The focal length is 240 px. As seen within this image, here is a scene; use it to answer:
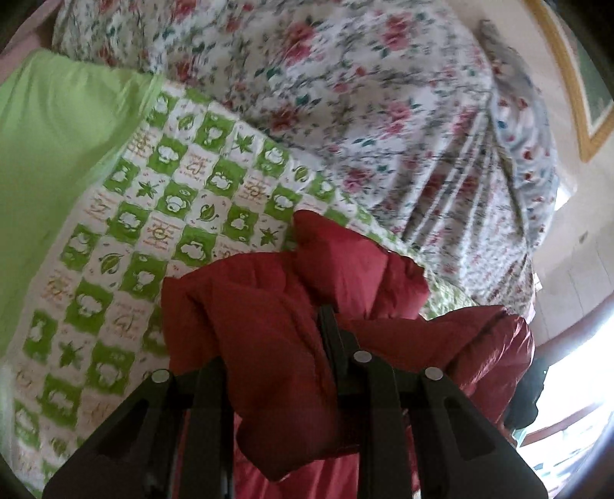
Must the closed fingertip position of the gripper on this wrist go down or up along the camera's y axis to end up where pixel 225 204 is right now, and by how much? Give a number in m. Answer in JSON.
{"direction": "up", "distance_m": 0.091}

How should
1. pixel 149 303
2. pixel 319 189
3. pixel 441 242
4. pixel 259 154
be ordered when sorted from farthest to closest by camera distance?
1. pixel 441 242
2. pixel 319 189
3. pixel 259 154
4. pixel 149 303

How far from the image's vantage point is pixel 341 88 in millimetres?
210

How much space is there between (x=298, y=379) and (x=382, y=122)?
0.882 ft

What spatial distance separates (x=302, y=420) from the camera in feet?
0.204

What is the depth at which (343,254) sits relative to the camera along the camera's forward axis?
25.5 cm

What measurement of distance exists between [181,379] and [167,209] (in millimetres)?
207

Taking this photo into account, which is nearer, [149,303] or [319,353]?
[319,353]

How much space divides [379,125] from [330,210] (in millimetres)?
134

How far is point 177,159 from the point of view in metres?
0.238

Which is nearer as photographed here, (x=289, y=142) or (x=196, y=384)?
(x=196, y=384)

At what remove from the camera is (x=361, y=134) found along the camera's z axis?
24.5cm

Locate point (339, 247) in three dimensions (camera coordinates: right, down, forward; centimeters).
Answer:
(4.7, -0.4, 25.5)

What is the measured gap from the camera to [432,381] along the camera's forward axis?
2.38 inches

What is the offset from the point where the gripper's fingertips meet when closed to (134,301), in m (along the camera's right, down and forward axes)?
(-0.145, 0.011, 0.044)

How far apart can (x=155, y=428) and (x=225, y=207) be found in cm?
25.2

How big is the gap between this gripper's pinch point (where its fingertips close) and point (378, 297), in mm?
200

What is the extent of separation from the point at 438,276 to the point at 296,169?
0.438m

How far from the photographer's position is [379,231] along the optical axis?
367 mm

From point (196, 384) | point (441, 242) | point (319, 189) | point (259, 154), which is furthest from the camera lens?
point (441, 242)

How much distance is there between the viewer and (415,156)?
267mm

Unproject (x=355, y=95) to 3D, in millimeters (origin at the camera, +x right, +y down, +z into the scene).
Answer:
(65, -172, 213)

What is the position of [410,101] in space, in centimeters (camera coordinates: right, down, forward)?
(12.9, -16.9, 20.6)

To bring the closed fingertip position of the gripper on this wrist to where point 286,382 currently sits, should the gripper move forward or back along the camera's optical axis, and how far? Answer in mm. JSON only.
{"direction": "back", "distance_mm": 57}

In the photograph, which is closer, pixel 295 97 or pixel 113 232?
pixel 113 232

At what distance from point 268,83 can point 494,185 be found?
0.432 metres

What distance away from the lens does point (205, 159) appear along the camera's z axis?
0.251 m
